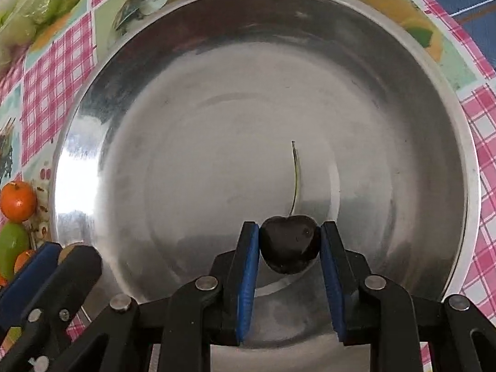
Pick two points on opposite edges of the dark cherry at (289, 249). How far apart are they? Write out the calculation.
Physical span ≈ 2.5 cm
Opposite edges: (289, 215), (289, 274)
Span in the image = 274 - 215 = 59 px
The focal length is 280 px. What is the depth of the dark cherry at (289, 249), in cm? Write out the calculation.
Depth = focal length · physical span / span in the image = 280 · 2.5 / 59 = 11.9 cm
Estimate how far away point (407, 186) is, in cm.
12.9
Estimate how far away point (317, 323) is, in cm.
12.4
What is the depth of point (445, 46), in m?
0.147
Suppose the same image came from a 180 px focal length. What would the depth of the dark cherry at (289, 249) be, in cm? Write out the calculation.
Depth = focal length · physical span / span in the image = 180 · 2.5 / 59 = 7.6 cm
